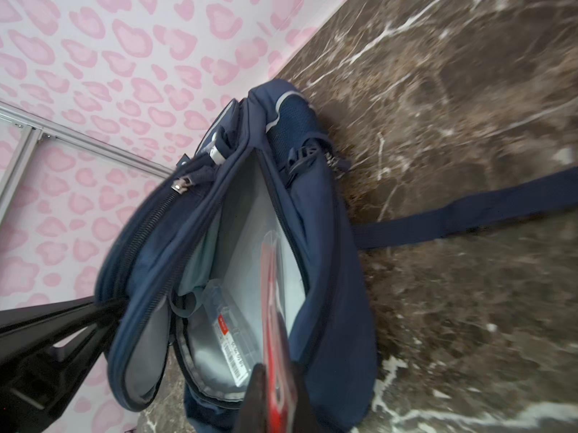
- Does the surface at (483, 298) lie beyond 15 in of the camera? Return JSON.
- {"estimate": false}
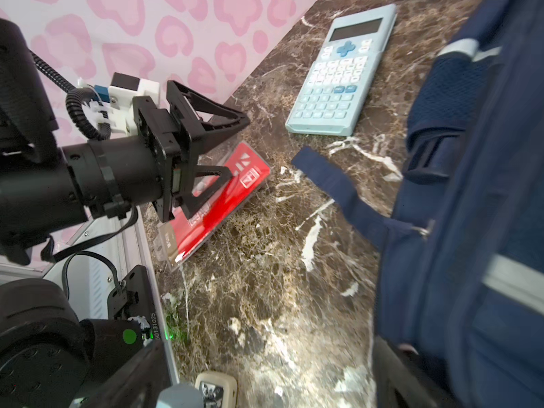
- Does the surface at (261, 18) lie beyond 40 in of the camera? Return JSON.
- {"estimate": false}
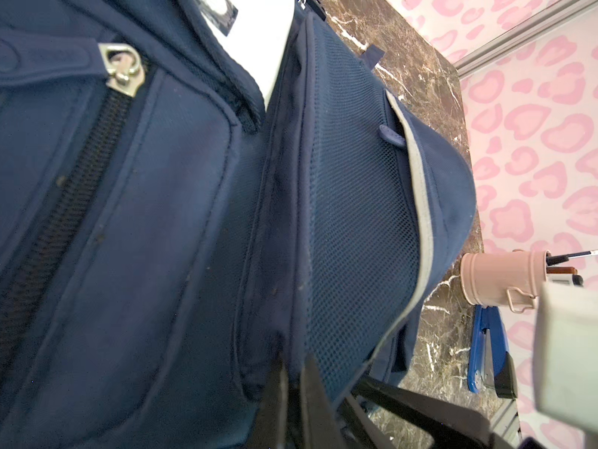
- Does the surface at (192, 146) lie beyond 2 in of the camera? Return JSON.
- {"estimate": true}
